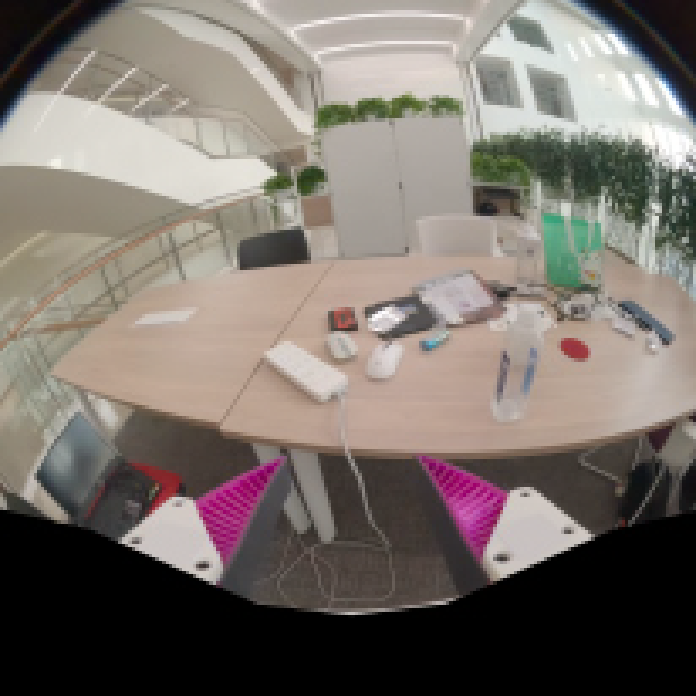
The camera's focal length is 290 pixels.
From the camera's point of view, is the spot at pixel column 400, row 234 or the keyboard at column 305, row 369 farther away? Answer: The spot at pixel column 400, row 234.
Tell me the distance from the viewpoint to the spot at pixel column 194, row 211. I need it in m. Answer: Approx. 3.42 m.
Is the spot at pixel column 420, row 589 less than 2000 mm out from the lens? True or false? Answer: True.
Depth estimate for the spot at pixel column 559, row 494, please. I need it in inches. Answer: Approx. 44 in.
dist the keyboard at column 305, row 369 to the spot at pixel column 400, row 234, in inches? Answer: Approx. 109 in.
